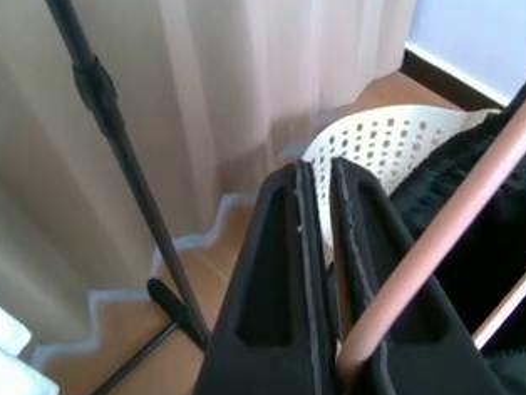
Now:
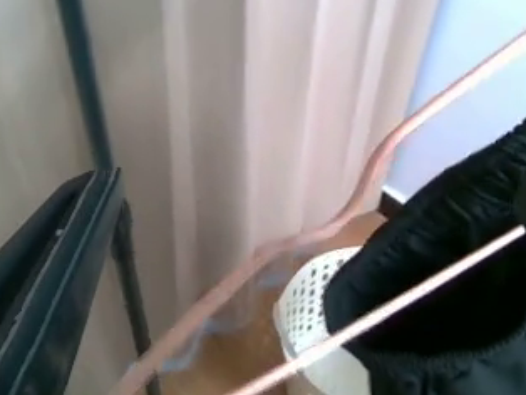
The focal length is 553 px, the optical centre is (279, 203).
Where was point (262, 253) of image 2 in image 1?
[279, 128]
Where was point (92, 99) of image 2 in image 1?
out of view
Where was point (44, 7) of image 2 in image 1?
out of view
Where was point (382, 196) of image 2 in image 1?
[405, 55]
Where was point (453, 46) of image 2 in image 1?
out of view
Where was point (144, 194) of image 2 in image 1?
[142, 68]
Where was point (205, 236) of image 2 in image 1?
[214, 109]
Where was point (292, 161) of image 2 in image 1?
[301, 20]
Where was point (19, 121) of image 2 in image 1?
out of view
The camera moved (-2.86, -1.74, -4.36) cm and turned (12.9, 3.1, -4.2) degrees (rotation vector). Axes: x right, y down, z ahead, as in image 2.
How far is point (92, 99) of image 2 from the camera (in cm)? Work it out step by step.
Same point in image 1: out of view, so can't triangulate
Depth by eye ≈ 46.4 cm
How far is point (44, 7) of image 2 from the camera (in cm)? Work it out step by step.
Same point in image 1: out of view, so can't triangulate
Depth by eye ≈ 63.3 cm
